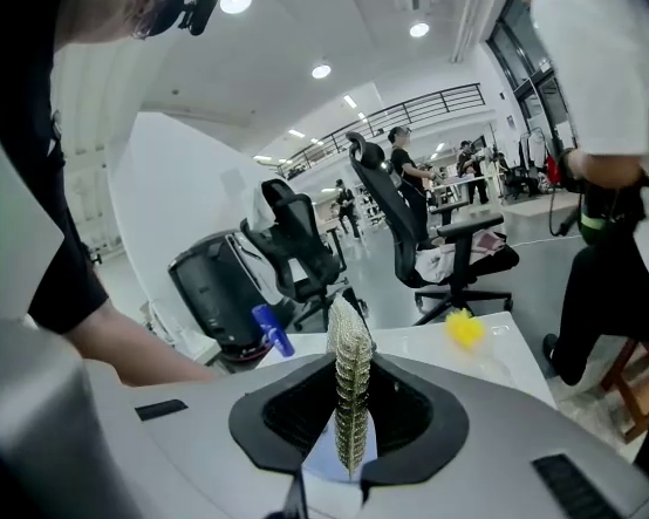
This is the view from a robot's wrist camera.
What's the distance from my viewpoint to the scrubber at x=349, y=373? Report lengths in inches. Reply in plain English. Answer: The camera is 3.3 inches from the scrubber at x=349, y=373.
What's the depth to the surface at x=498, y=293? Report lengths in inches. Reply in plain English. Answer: Maybe 27.3 inches.
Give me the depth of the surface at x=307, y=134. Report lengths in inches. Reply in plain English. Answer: 213.1 inches, roughly.
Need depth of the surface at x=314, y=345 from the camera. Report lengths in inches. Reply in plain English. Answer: I'd say 20.2 inches.
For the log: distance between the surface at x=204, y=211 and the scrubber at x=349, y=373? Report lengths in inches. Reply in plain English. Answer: 93.8 inches
